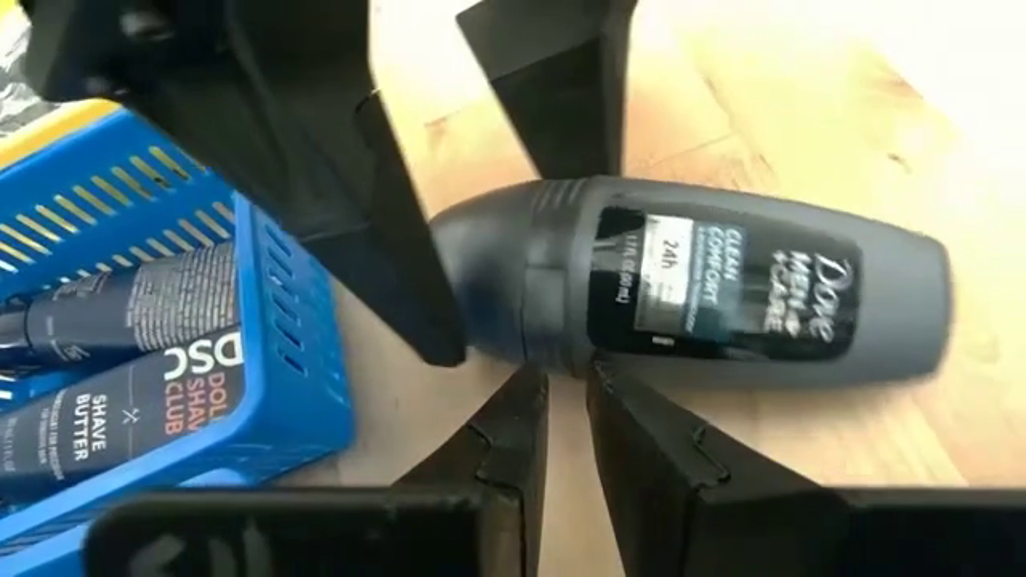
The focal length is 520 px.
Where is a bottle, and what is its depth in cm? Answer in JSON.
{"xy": [728, 289], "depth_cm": 9.8}
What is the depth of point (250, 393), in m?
0.094
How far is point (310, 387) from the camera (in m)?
0.121
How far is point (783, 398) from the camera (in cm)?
12.0
